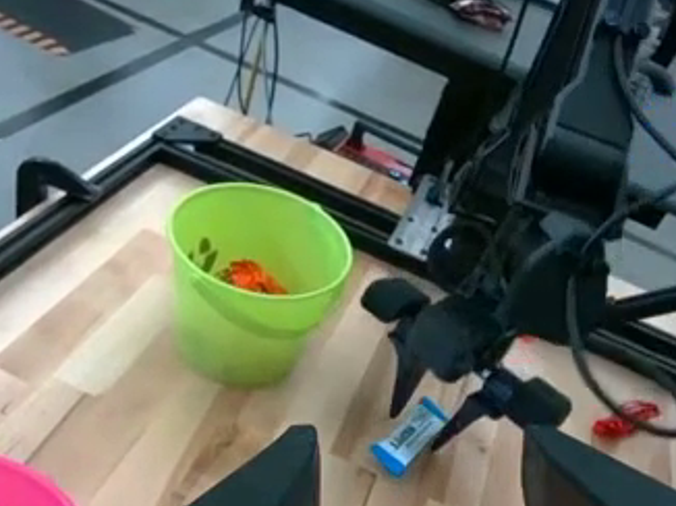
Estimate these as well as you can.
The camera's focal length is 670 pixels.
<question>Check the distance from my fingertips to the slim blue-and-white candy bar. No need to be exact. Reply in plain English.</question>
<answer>The gap is 43 cm.</answer>
